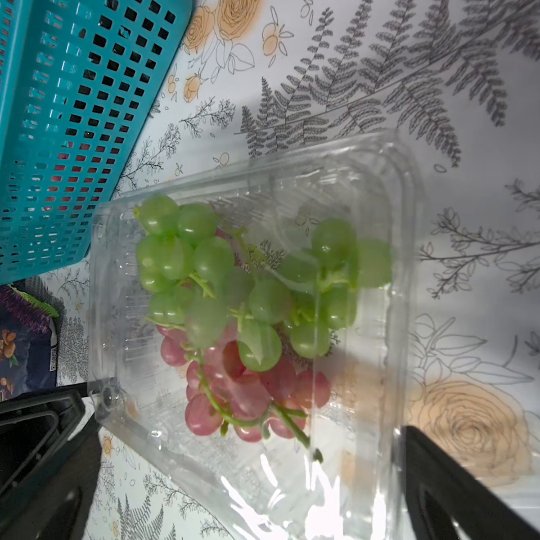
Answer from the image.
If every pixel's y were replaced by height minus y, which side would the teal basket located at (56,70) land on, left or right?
left

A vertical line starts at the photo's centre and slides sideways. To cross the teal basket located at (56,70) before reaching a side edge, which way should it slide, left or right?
left

